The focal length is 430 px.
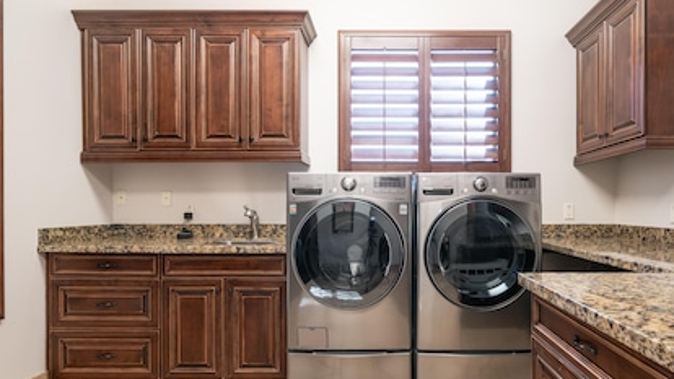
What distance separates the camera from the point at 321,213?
2.37m

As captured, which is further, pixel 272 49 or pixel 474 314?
pixel 272 49

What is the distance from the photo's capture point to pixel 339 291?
235 cm

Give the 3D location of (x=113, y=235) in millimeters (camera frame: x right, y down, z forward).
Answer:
(-1505, 322, 3172)

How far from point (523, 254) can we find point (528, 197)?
316 millimetres

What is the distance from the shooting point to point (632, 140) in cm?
206

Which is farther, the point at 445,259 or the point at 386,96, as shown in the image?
the point at 386,96

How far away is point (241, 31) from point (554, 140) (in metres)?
2.23

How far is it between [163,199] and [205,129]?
27.7 inches

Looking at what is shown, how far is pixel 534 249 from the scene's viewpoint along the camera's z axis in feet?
7.22

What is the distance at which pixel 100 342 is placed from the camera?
105 inches

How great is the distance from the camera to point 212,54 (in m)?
2.86

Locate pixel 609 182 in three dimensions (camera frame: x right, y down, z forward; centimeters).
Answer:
(195, -5, 280)

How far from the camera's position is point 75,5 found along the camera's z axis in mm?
3022

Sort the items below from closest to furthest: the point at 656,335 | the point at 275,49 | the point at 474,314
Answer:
the point at 656,335 < the point at 474,314 < the point at 275,49

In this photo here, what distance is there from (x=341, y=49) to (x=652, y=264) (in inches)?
92.3

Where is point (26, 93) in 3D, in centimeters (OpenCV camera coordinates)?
(-167, -52, 263)

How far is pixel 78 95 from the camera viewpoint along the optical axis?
3.00 m

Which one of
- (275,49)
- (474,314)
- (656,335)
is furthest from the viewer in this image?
(275,49)

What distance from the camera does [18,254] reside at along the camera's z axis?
2.54 metres

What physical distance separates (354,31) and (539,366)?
2550 mm

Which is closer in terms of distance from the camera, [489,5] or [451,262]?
[451,262]

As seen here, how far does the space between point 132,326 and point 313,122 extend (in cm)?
169
